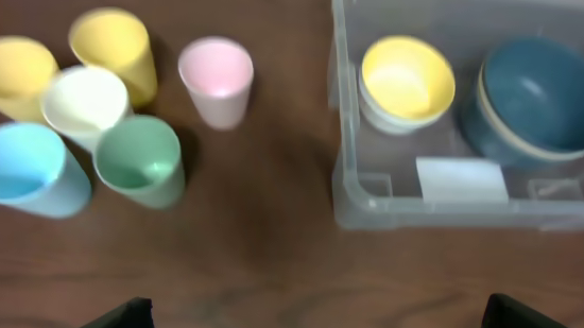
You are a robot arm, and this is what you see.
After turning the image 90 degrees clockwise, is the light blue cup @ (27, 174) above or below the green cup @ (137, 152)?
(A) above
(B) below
A
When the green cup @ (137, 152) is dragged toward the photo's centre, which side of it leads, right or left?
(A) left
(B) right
B
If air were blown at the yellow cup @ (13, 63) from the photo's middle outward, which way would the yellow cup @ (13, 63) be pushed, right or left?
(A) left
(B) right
A
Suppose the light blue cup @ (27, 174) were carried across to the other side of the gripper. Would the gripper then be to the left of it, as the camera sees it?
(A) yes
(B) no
A
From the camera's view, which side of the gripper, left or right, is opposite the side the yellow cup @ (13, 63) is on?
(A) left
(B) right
B
